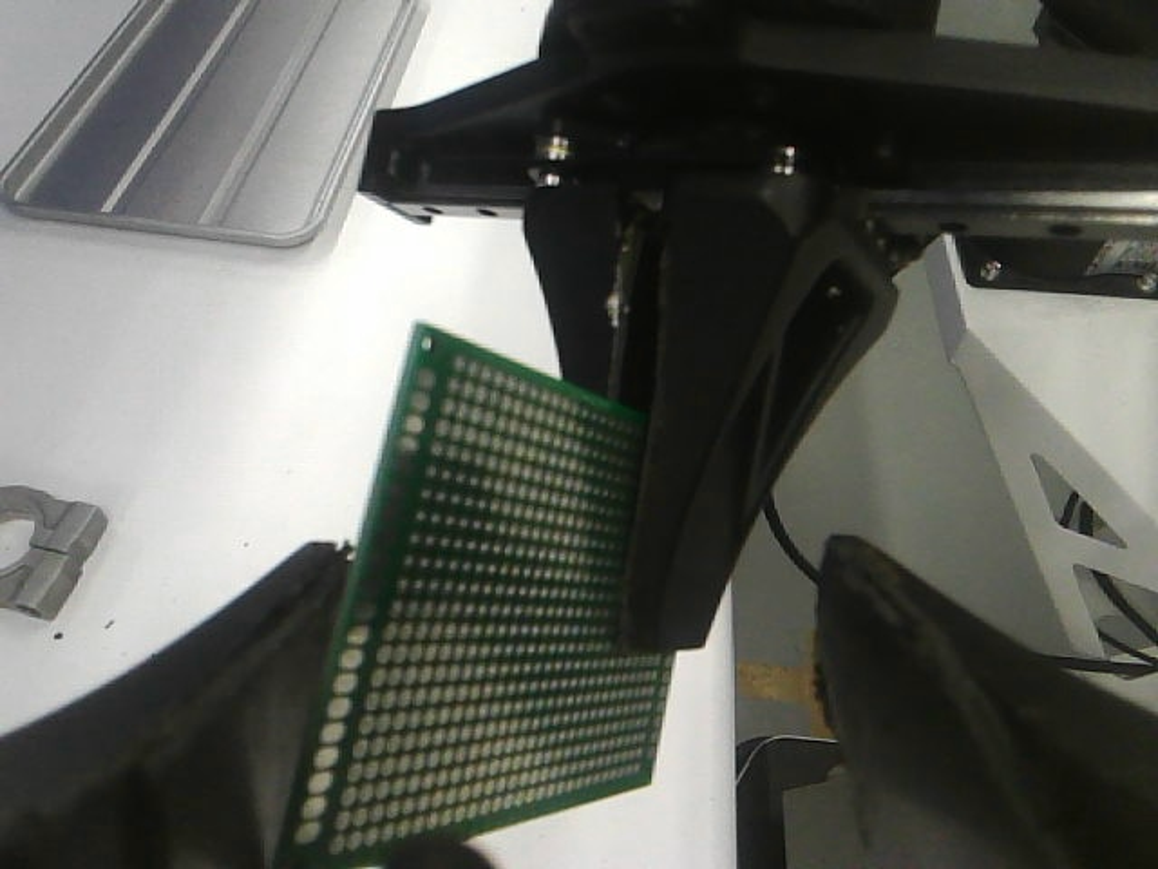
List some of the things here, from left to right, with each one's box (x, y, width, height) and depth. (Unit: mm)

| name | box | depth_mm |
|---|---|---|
| gray metal shaft clamp | [0, 487, 107, 132] | 293 |
| gray compartment tray | [0, 0, 423, 246] | 446 |

